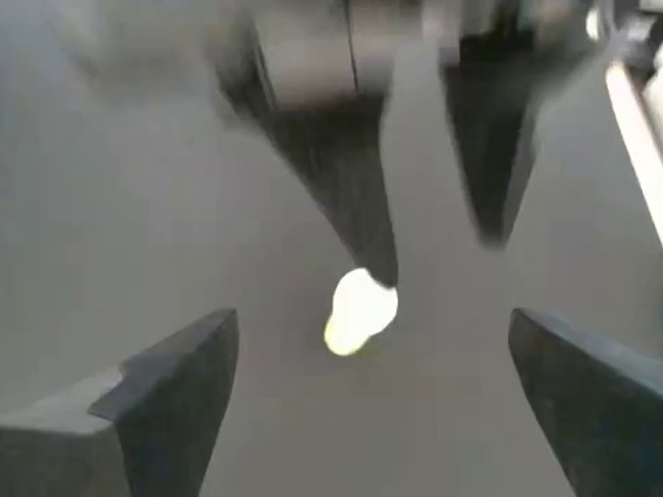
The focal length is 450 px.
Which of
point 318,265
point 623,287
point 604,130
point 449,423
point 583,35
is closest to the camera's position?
point 583,35

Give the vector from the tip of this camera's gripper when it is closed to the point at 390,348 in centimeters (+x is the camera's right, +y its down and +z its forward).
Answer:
(2.2, 3.4, 13.2)

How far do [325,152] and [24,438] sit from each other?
0.303 feet

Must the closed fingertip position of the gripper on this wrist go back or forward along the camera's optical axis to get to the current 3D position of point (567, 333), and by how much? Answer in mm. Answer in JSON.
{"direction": "back", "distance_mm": 23}

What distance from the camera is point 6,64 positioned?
286 millimetres

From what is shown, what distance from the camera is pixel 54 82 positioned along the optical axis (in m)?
0.28

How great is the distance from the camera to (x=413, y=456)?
0.22m

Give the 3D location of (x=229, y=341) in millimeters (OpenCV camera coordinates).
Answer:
(-22, 21, 98)

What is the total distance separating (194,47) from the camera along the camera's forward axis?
82mm

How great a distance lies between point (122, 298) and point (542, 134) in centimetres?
29.5

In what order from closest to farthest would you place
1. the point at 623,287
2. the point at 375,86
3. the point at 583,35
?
the point at 375,86 < the point at 583,35 < the point at 623,287

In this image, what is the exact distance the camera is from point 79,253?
24.1cm

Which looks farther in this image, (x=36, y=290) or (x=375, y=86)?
(x=36, y=290)

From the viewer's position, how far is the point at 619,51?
0.37 meters

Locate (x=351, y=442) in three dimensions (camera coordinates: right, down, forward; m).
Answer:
(0.010, 0.095, 0.218)

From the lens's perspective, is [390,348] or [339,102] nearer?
[339,102]

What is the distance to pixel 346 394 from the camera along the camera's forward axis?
0.23 m

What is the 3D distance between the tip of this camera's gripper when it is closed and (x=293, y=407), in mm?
130

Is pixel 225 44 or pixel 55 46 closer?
pixel 225 44

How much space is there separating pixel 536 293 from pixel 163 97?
10.43 inches

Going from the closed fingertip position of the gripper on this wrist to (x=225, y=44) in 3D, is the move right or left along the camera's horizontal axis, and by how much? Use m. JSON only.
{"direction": "left", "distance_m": 0.030}

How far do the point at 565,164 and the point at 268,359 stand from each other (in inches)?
9.48

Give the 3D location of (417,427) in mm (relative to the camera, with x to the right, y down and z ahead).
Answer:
(44, 91, 225)

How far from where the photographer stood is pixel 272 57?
97 mm

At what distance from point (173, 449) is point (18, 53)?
0.33 metres

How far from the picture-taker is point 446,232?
0.28m

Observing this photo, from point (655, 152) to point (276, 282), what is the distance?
293 millimetres
